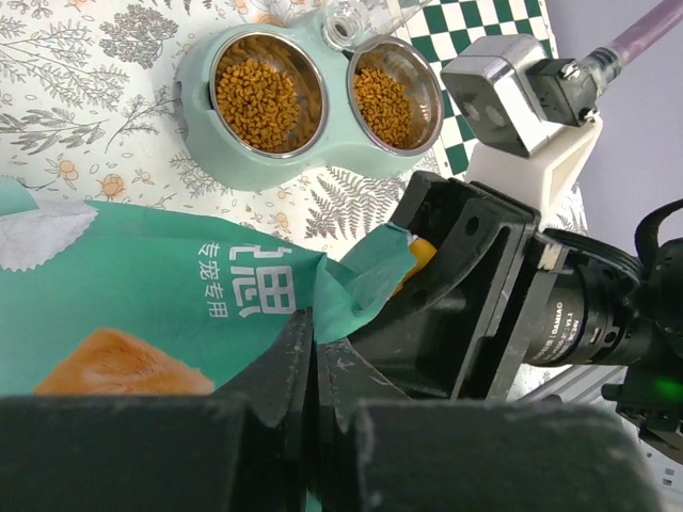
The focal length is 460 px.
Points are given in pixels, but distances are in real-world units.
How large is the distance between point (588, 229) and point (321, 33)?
602 millimetres

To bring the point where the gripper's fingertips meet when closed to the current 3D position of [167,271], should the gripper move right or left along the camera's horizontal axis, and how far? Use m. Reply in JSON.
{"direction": "left", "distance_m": 0.052}

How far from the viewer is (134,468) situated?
3.0 cm

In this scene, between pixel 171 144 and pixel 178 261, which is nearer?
pixel 178 261

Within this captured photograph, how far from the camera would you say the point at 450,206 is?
0.20 metres

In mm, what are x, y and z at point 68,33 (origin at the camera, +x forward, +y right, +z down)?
(385, -237, -193)

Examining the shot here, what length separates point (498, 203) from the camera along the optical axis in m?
0.18

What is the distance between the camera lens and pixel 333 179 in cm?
52.1

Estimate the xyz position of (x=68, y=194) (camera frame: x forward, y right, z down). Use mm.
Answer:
(378, -232, -52)

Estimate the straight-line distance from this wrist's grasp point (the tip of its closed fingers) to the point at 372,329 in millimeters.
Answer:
38

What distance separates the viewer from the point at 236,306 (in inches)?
6.13

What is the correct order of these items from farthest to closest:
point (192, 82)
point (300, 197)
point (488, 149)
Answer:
point (300, 197) > point (192, 82) > point (488, 149)

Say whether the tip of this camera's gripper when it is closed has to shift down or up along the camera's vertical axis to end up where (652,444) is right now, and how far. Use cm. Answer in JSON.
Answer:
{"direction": "down", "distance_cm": 7.5}

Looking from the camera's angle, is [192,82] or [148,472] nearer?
[148,472]

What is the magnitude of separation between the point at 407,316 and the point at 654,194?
726 millimetres

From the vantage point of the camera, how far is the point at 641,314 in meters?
0.21

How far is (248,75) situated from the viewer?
0.44 metres

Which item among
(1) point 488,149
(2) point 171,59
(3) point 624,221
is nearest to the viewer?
(1) point 488,149

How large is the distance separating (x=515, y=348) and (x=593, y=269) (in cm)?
6.0

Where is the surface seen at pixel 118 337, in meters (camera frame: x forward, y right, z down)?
(0.166, -0.083, 0.030)

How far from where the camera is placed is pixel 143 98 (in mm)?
415

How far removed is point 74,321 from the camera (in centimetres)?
16.9

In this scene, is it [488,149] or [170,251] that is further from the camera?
[488,149]

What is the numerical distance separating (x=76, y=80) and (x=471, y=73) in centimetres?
36.1

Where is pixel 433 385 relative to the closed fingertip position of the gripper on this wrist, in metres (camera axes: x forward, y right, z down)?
(0.041, 0.047, 0.033)

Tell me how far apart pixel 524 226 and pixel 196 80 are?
0.33 metres

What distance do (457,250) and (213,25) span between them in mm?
404
